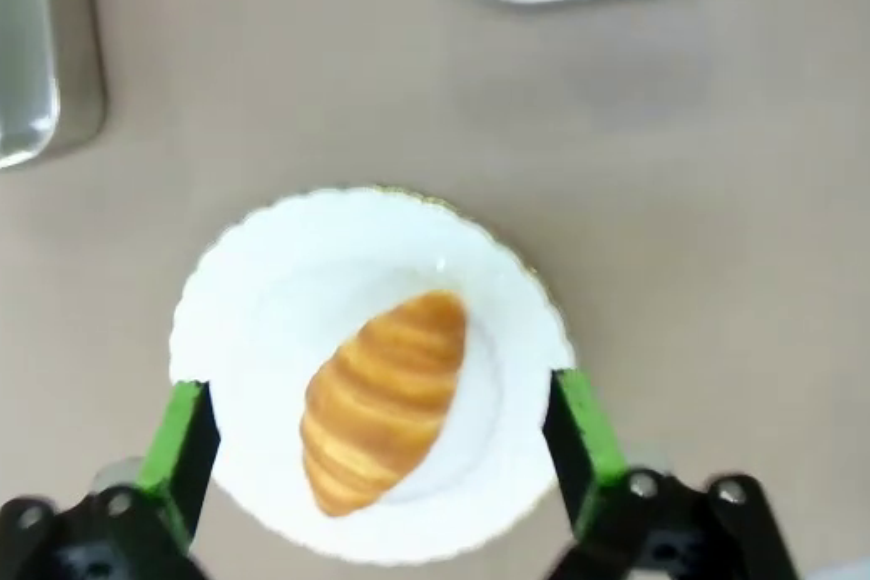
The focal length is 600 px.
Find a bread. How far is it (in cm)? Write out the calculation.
Position in the image: (377, 400)
Edge pixels: (337, 350), (430, 443)
Apparent span = sqrt((430 - 337)^2 + (443 - 350)^2) = 132 px
Real span ≈ 6.5 cm
Depth = focal length * real span / apparent span = 600 * 6.5 / 132 = 29.5 cm
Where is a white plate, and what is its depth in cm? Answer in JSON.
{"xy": [322, 261], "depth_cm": 30.3}
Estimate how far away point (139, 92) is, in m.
0.326
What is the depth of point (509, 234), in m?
0.285
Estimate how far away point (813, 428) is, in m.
0.255
